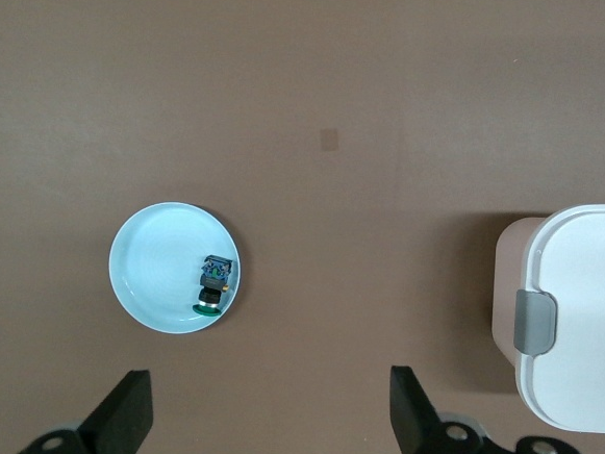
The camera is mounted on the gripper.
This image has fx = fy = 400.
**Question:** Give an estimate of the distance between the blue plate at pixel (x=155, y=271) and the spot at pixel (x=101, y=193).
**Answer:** Looks like 13.4 cm.

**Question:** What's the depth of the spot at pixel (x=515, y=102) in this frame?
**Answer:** Depth: 53.0 cm.

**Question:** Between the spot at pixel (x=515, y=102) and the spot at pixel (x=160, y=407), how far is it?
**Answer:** That's roughly 66.0 cm.

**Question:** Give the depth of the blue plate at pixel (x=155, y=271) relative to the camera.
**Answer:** Estimated at 57.4 cm.

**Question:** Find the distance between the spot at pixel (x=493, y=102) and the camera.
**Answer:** That's 53.1 cm.

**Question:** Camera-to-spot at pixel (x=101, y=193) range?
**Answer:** 56.5 cm, roughly.

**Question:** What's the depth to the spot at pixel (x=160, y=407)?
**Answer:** That's 59.8 cm.

